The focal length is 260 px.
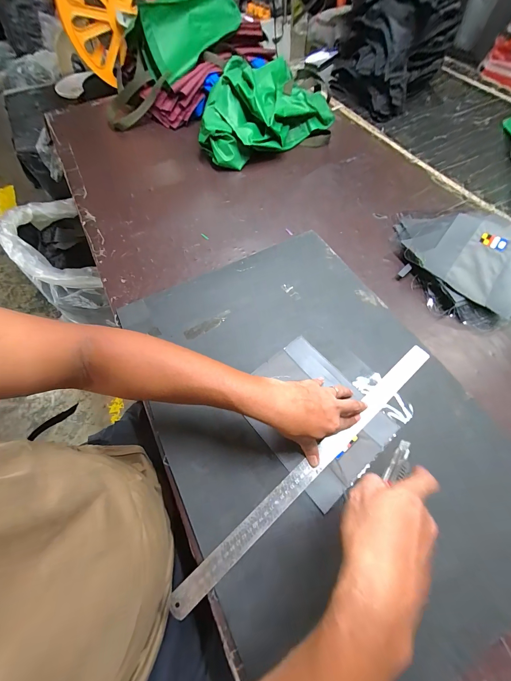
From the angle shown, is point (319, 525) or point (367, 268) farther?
point (367, 268)

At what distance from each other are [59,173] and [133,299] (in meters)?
0.903

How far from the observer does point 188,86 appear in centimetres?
81.4

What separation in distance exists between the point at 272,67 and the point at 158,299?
2.758 feet

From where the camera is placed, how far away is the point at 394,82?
83.7 cm

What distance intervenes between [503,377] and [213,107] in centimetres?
93.0

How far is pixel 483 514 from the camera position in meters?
0.341

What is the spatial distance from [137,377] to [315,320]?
0.337 meters

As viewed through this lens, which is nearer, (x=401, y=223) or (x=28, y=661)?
(x=28, y=661)

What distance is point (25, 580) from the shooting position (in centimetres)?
19.1

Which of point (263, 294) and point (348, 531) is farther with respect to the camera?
point (263, 294)

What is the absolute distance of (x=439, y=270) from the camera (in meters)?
0.521

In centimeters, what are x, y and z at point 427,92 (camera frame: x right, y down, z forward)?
(66.8, -96.4, 100.8)

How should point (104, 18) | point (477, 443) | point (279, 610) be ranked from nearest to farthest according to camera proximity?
1. point (279, 610)
2. point (477, 443)
3. point (104, 18)

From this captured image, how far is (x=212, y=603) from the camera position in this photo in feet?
1.044

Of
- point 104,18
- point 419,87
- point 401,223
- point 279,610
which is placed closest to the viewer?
point 279,610

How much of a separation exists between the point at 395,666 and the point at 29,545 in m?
0.275

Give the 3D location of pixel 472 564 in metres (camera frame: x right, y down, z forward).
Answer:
(0.264, 0.273, 0.316)

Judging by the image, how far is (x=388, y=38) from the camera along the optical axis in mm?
791

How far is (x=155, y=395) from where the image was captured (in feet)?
1.047

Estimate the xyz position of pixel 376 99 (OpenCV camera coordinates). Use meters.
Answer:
(0.404, -0.807, 0.870)

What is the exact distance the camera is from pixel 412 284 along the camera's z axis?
55.1 cm

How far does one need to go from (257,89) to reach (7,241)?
995 millimetres
